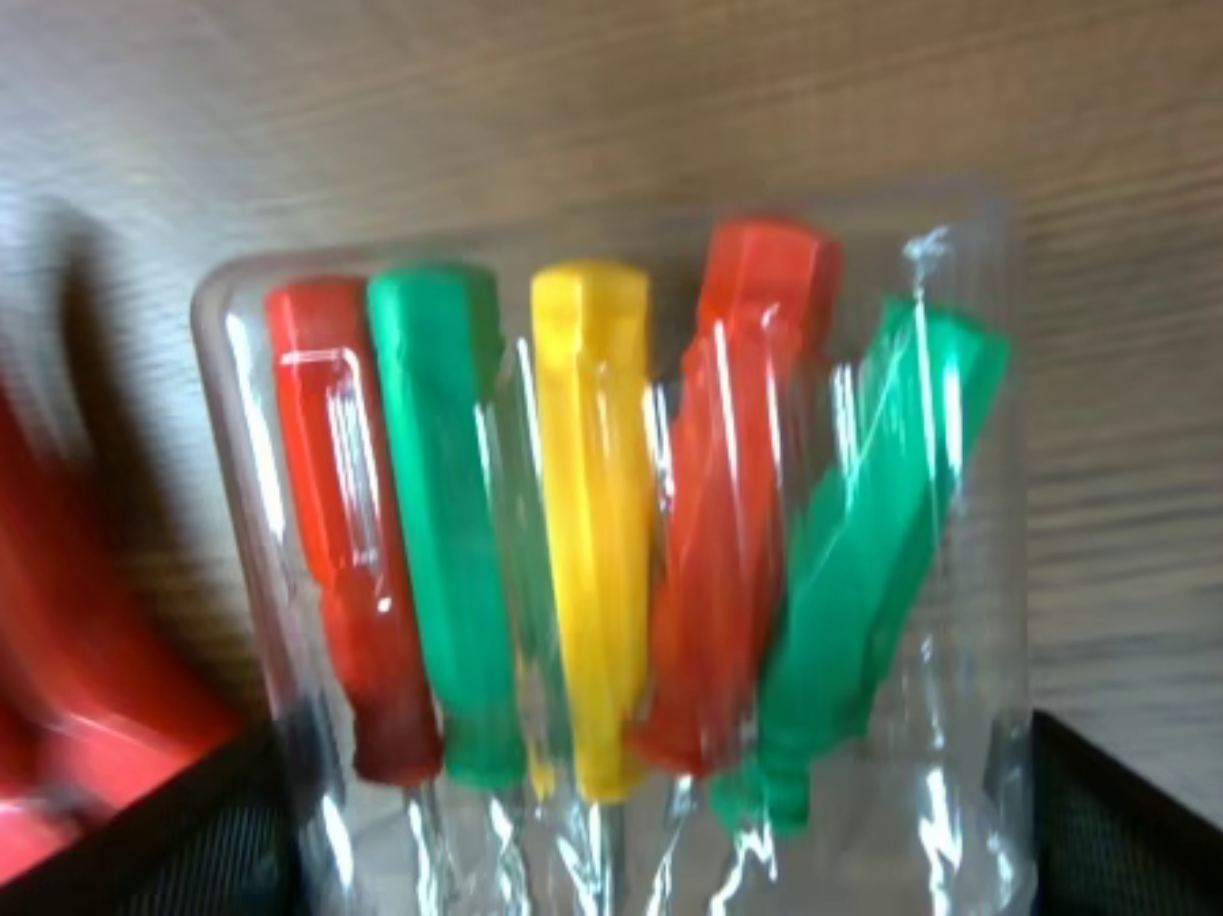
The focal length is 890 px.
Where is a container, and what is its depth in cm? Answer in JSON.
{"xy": [621, 441], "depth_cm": 8.7}
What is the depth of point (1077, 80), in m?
0.10
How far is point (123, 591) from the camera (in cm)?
12.9
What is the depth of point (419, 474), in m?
0.09
